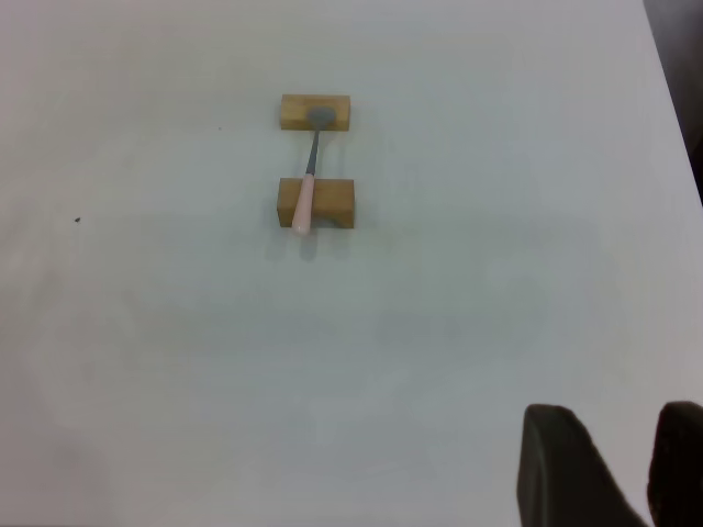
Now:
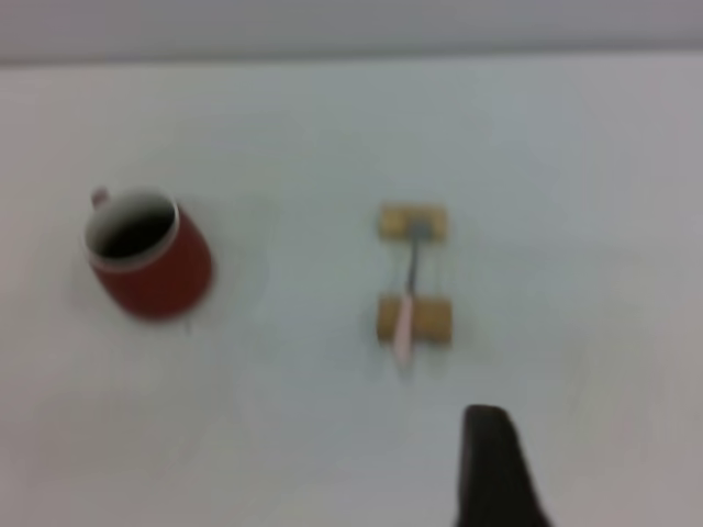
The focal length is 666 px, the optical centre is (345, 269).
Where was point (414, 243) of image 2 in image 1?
[317, 131]
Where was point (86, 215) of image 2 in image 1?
out of view
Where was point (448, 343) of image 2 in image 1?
[350, 223]
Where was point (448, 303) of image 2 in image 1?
[351, 183]
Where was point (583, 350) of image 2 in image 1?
[481, 228]
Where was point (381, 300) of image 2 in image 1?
[281, 180]
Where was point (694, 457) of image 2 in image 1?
[583, 319]
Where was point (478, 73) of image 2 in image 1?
out of view
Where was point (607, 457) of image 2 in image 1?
[502, 322]
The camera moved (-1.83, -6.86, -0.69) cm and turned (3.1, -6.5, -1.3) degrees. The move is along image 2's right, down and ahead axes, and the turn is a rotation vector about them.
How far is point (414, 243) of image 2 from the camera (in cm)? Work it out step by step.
In image 1: (317, 131)
Lens distortion: small
Without the rotation = (317, 131) rotated by (-3.1, 6.5, 1.3) degrees = (395, 168)
Parallax in y = 168 - 243 = -75 px
Pixels from centre = 168 - 269 = -101 px
Depth = (focal length * move down - pixels from centre * move ahead) / parallax = (666 * (-6.86) - (-101) * (-0.69)) / (-75) = (-4568.76 - 69.69) / (-75) = -4638.45 / (-75) = 61.8 cm
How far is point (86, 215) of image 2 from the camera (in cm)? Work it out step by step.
In image 1: out of view, so can't triangulate
Depth by eye ~ 67.0 cm
